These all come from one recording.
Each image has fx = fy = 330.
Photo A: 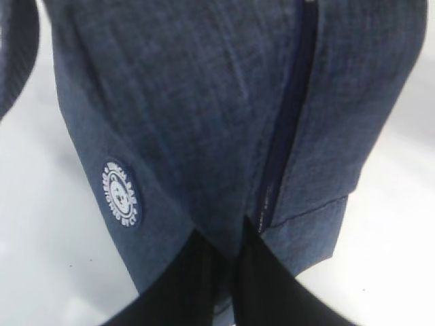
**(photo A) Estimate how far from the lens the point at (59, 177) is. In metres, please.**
0.261

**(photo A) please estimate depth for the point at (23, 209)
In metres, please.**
0.244

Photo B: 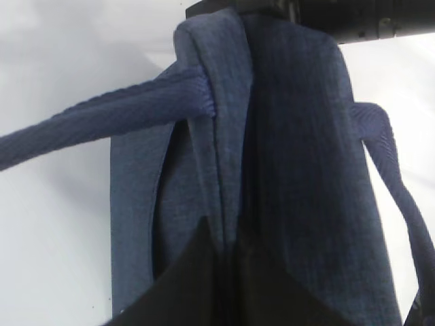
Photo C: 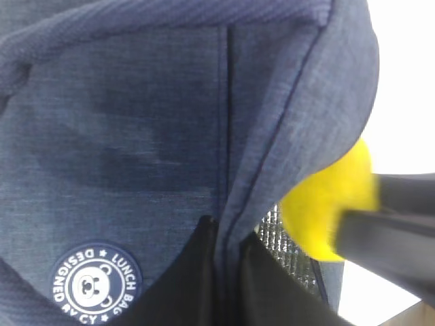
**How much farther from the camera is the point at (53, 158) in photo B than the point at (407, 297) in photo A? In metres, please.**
0.038

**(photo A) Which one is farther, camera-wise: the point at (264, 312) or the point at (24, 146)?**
point at (24, 146)

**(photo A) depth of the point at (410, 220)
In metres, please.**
0.269

